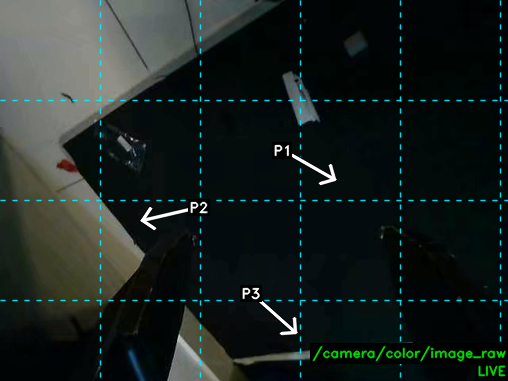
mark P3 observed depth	948mm
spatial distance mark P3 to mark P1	545mm
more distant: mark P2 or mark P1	Mark P2
